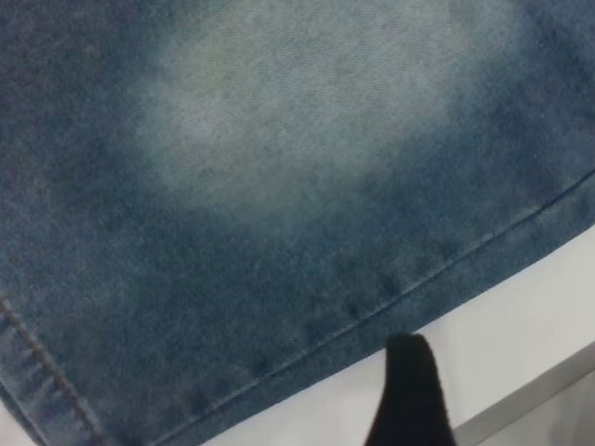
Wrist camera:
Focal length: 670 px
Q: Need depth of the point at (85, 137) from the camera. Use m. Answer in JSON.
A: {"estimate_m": 0.229}
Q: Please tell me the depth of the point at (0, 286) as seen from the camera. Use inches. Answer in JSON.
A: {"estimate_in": 9.0}
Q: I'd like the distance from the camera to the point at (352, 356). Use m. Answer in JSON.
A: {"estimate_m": 0.244}
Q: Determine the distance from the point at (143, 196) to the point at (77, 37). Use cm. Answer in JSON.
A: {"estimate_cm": 5.6}
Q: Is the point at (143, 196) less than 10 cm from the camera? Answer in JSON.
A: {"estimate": false}
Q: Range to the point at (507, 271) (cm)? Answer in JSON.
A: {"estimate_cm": 25.3}
